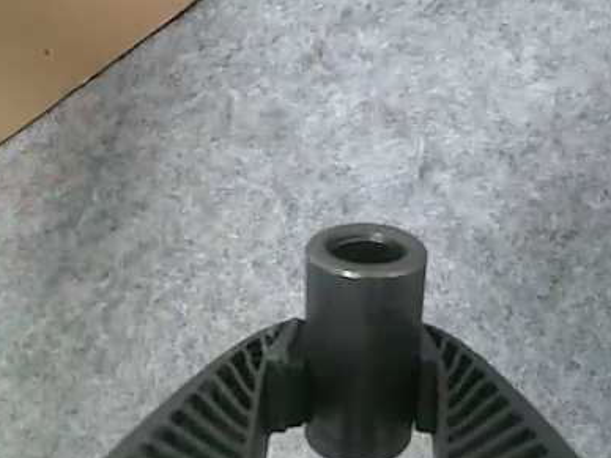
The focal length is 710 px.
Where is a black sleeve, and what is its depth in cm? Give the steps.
Position in the image: (364, 337)
Edges: (302, 340), (418, 349)
Span in the image = √((418 - 302)² + (349 - 340)²) = 116 px
Actual span ≈ 2.0 cm
Distance = focal length × actual span / span in the image = 710 × 2.0 / 116 = 12.2 cm
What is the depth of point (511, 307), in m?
0.23
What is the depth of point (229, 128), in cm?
28.0
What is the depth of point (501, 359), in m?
0.22
